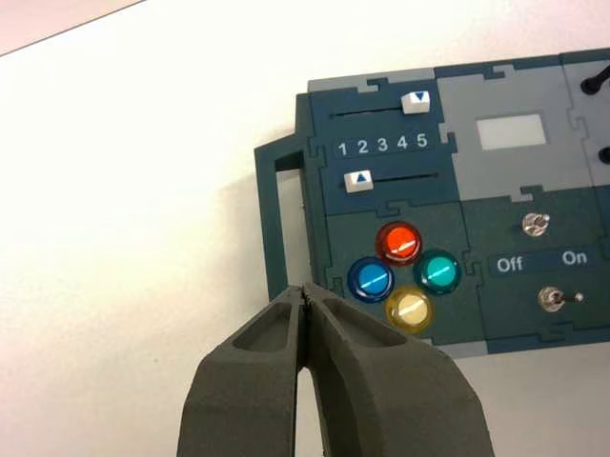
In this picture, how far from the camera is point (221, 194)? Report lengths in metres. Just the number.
0.389

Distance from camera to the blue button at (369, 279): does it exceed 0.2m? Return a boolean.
True

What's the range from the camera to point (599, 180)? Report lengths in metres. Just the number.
0.318

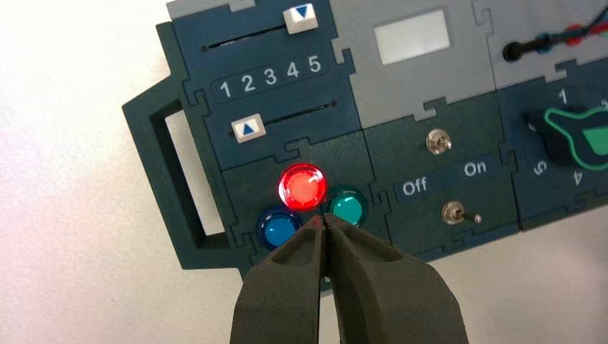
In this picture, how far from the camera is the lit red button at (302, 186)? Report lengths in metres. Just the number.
0.206

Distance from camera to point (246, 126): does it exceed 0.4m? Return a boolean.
False

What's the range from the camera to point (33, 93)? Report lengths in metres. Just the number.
0.266

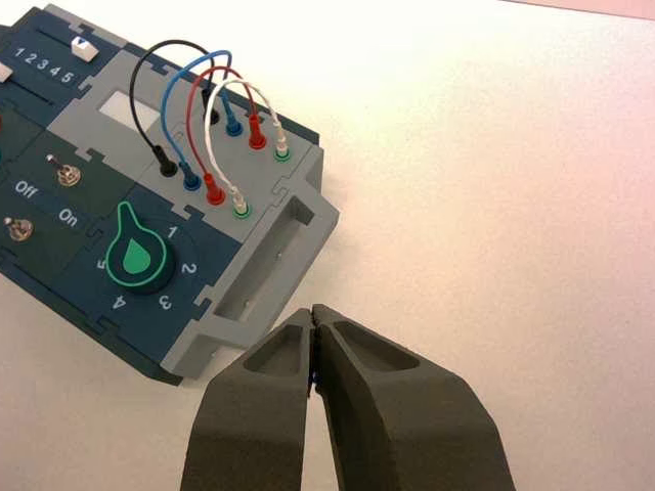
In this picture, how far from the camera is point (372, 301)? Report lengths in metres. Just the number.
0.384

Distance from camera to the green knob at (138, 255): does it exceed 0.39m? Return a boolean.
False

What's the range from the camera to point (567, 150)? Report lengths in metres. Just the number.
0.444

